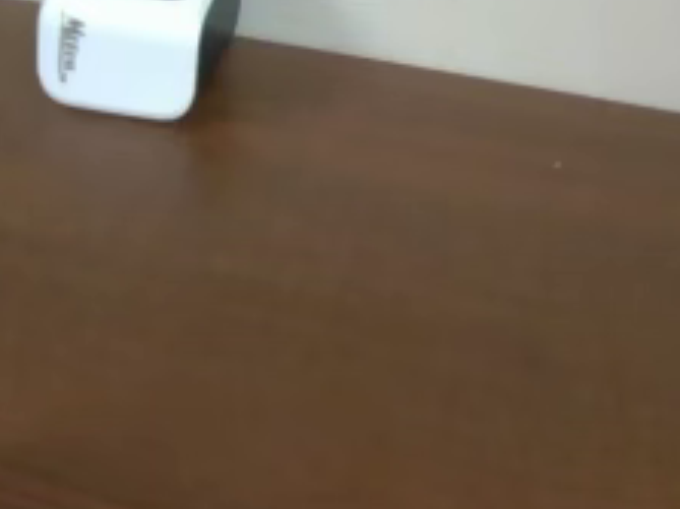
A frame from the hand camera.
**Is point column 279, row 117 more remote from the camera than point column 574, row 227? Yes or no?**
Yes

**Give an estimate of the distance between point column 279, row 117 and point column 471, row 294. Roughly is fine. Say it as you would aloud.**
Eighteen centimetres

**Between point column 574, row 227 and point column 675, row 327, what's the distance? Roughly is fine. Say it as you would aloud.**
Eight centimetres

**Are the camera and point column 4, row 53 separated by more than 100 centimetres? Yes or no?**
No

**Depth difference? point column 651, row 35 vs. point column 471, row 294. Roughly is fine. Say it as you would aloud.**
Fifteen centimetres

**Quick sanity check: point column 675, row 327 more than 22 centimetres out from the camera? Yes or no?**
Yes

